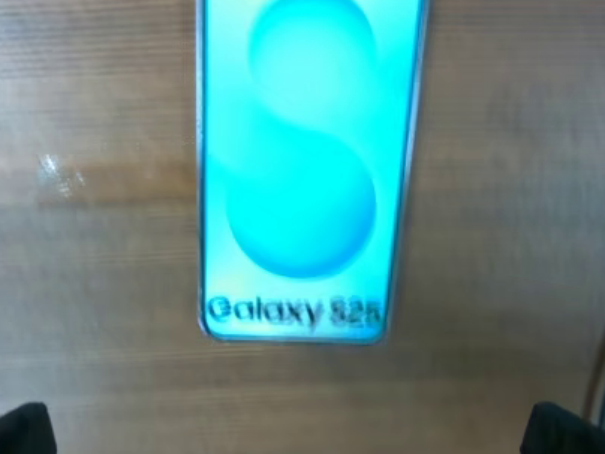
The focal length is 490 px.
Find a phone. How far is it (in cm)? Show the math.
Pixel: (307, 51)
Endpoints: (199, 164), (409, 164)
Size in the image = 409 - 199 = 210 px
Actual size ≈ 7.1 cm
Distance = focal length * actual size / size in the image = 490 * 7.1 / 210 = 16.6 cm
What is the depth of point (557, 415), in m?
0.09
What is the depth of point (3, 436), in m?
0.08
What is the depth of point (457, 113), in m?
0.17
